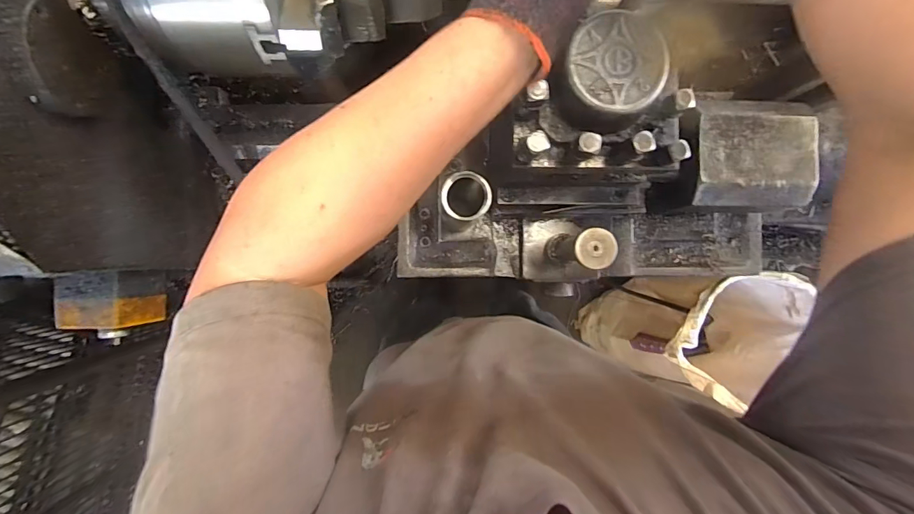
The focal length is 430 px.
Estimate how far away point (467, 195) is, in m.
0.398
